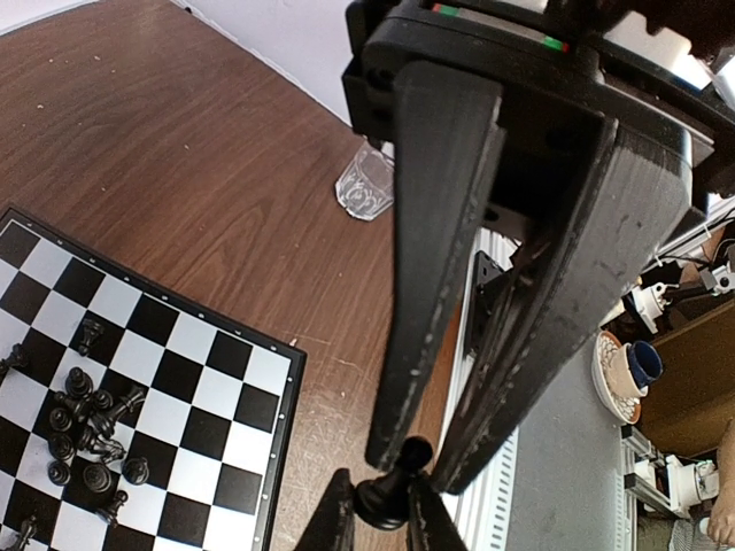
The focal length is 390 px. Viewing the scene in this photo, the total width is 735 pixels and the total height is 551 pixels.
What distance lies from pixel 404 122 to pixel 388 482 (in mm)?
79

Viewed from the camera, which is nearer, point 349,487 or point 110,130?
point 349,487

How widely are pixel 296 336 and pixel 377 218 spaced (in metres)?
0.212

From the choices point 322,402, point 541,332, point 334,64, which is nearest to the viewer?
point 541,332

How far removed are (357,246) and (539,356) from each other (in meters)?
0.386

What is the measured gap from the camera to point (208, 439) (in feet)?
0.768

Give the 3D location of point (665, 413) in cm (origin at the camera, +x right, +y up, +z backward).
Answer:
(173.1, -76.5, -181.0)

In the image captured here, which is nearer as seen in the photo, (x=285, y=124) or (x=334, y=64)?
(x=285, y=124)

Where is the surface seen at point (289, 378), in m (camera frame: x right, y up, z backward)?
(-0.070, -0.072, -0.296)

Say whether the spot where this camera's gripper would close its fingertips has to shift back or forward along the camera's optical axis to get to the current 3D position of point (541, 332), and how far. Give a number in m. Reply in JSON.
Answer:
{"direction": "back", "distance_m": 0.029}

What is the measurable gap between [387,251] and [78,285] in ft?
1.114

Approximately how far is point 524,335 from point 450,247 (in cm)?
2.0

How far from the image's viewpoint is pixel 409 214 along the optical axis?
0.067m

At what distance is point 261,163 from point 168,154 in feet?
0.355

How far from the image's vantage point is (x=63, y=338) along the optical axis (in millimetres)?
199

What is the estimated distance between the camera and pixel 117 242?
0.268 metres

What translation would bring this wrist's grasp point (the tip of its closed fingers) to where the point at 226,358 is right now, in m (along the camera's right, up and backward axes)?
(-0.114, -0.001, -0.179)

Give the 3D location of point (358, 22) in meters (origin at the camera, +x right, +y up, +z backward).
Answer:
(-0.004, 0.061, -0.075)

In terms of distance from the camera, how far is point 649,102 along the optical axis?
6.3 cm

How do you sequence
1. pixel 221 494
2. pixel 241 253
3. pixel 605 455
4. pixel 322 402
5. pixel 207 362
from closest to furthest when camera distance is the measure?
pixel 221 494
pixel 207 362
pixel 322 402
pixel 241 253
pixel 605 455

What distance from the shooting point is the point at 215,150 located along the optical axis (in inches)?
14.83

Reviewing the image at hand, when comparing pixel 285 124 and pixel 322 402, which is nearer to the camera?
pixel 322 402

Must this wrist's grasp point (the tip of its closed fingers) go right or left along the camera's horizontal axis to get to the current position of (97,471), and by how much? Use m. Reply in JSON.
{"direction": "left", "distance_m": 0.171}

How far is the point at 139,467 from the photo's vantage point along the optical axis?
7.55 inches

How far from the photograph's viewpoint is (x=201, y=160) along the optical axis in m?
0.360

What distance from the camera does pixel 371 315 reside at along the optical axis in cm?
40.4

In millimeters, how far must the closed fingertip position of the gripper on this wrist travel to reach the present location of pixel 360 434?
248
